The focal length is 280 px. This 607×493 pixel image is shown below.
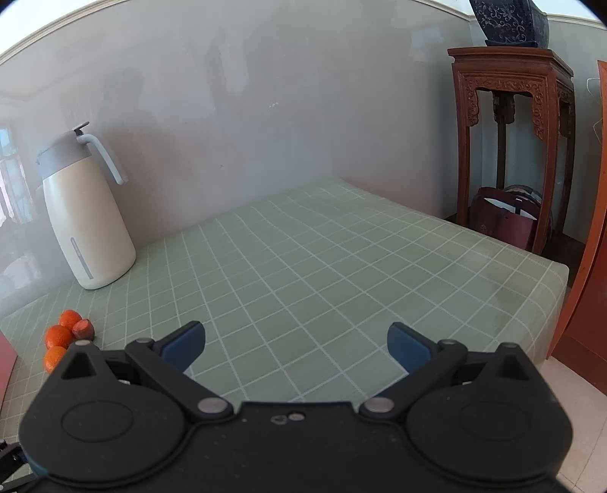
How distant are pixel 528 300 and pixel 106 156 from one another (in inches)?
22.06

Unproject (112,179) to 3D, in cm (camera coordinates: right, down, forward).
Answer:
(-34.6, -14.7, 43.3)

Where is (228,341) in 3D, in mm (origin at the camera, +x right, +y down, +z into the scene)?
(-64, 78, 252)

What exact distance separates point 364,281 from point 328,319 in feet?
0.21

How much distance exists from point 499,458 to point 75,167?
19.69 inches

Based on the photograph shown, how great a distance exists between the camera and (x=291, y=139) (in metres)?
0.57

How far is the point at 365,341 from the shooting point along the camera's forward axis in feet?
0.72

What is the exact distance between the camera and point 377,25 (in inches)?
20.99

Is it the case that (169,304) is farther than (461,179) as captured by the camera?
No

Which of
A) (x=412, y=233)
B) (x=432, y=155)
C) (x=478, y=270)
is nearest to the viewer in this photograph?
(x=478, y=270)

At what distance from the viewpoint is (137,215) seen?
485mm

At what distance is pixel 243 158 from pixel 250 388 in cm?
46.2

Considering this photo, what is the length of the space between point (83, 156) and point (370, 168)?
0.64 meters

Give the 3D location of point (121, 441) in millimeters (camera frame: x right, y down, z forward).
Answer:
(-34, 36, 38)

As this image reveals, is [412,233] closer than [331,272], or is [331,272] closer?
[331,272]

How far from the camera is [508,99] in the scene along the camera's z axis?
60.7cm

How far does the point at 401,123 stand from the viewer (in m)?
0.68

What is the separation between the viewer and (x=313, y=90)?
545mm

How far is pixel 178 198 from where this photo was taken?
1.682 ft

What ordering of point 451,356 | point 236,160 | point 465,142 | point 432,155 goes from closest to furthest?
point 451,356 < point 236,160 < point 465,142 < point 432,155

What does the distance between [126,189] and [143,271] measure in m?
0.18

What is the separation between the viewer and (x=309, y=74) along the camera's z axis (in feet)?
1.73

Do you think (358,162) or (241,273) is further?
(358,162)
